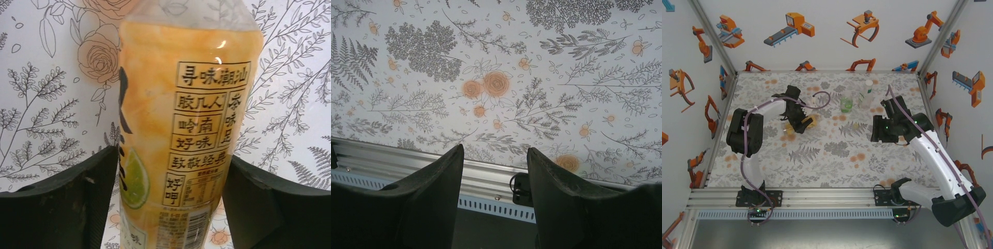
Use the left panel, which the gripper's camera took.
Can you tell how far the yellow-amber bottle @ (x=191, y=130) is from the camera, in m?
Roughly 0.076 meters.
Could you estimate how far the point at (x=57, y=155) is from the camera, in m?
Roughly 0.152 meters.
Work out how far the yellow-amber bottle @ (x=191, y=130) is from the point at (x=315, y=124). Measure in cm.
Roughly 12.7 centimeters.
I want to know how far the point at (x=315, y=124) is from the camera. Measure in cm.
Roughly 15.0 centimeters.
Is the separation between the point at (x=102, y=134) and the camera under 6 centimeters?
No.
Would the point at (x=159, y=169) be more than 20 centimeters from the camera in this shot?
No.
